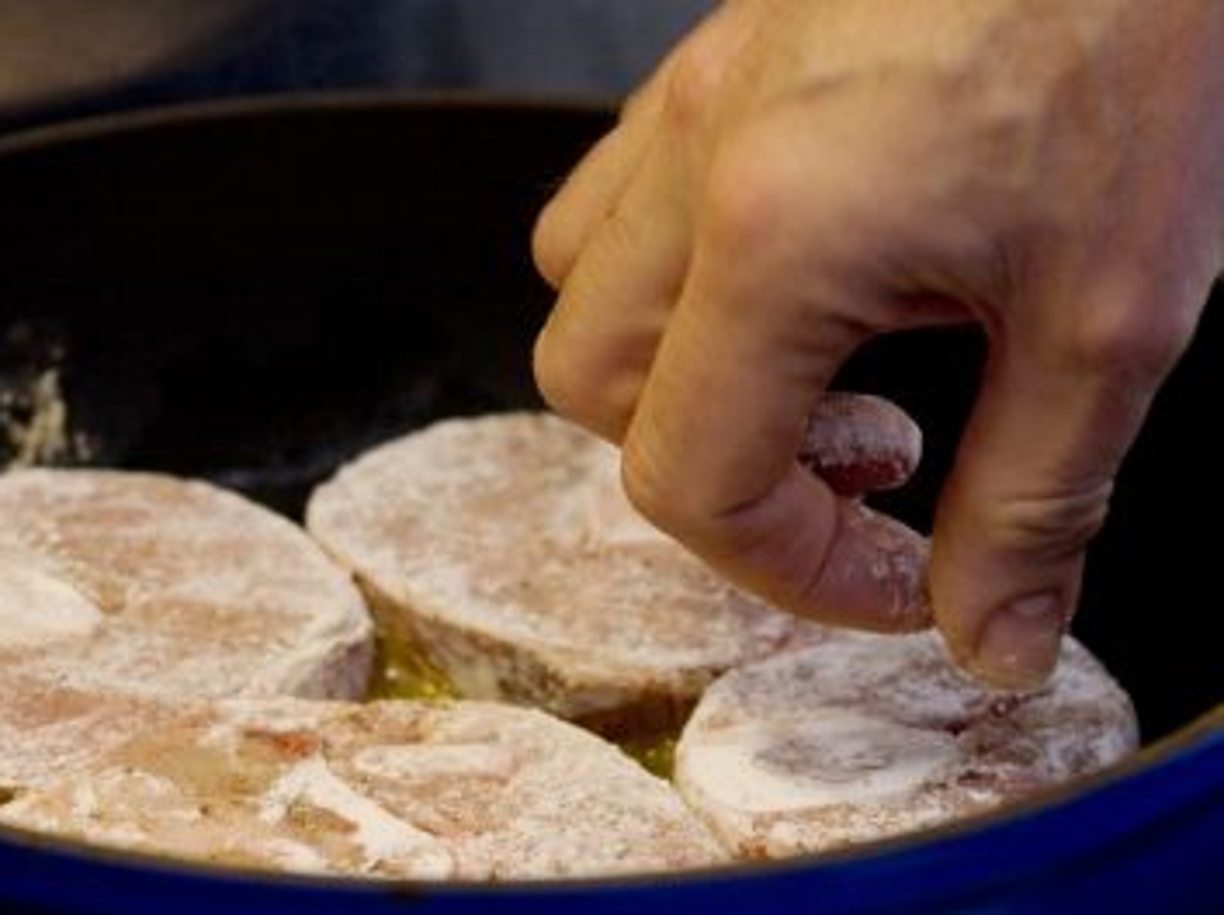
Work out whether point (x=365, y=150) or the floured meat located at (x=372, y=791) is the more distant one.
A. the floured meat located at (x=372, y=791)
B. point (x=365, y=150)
B. point (x=365, y=150)
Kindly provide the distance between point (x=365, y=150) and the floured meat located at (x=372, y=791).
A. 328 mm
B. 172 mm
B. 172 mm
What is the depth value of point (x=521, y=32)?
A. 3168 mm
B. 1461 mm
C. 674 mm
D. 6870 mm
C. 674 mm
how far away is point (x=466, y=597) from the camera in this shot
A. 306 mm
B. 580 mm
B. 580 mm
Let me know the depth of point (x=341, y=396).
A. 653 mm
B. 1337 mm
A. 653 mm
